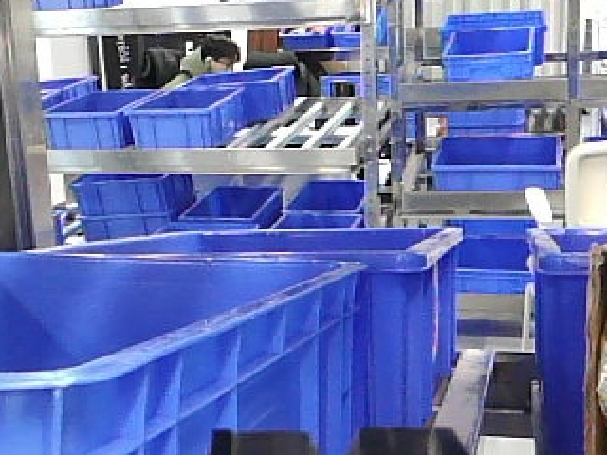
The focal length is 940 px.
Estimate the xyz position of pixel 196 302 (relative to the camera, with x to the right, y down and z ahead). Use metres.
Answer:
(-0.076, 0.054, 0.674)

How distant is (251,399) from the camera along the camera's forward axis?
0.41 m

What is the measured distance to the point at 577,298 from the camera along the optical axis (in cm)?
64.7

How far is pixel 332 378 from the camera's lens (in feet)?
1.85

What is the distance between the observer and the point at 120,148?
106.10 inches

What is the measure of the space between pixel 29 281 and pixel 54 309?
0.091 feet

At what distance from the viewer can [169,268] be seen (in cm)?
67.8

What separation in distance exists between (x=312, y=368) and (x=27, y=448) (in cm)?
26.2

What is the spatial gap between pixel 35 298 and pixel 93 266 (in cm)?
5.2

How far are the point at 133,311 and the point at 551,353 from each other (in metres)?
0.30

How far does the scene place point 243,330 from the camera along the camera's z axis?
1.280ft

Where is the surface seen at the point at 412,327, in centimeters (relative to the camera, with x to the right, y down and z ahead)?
(7.9, 7.2, 67.5)

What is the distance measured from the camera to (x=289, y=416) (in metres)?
0.47

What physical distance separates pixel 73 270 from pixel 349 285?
0.23 meters

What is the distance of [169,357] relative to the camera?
12.42 inches

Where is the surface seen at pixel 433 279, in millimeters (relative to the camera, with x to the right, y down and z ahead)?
(103, 41, 741)

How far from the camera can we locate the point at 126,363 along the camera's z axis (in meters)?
0.28

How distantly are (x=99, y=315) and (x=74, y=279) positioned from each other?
0.03 m
